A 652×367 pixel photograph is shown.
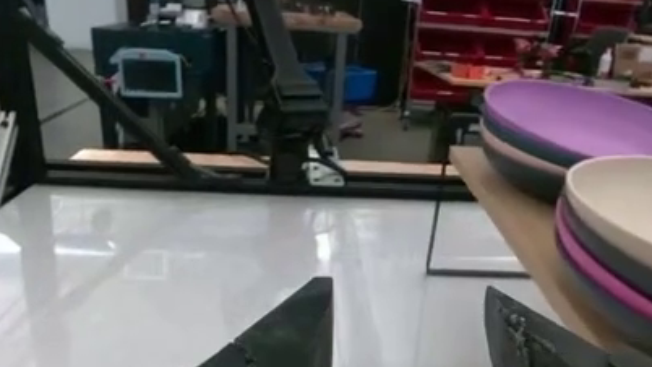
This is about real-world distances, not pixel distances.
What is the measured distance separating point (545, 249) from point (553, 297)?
5.1 cm

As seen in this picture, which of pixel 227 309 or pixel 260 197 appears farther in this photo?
pixel 260 197

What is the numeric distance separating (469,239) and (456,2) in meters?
3.425

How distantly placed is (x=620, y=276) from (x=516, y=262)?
0.414 metres

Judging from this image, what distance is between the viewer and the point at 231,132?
2906 millimetres

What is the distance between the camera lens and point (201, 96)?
284.1cm

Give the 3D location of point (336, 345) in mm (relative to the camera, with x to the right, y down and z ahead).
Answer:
(10, 140, 446)

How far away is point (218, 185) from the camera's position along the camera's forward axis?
744mm

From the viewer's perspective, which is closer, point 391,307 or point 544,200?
point 544,200

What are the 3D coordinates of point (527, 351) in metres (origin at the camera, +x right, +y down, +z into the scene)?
(0.032, 0.027, 0.080)

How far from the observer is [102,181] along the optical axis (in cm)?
73.0

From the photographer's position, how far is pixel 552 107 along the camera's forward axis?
451 mm

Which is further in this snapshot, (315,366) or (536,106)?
(536,106)

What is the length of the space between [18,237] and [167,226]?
0.156m

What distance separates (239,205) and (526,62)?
10.174ft

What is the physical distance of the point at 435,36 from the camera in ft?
12.087

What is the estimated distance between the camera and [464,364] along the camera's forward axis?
1.403 ft

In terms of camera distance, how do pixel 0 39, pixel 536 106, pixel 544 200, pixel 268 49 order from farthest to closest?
pixel 268 49, pixel 0 39, pixel 536 106, pixel 544 200

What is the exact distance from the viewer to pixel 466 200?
30.87 inches

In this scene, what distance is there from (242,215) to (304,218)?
3.14 inches

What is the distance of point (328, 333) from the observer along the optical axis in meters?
0.093

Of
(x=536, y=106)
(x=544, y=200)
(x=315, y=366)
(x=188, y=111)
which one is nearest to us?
(x=315, y=366)

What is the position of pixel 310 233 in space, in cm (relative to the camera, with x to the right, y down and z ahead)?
(-1.8, 6.2, 64.5)
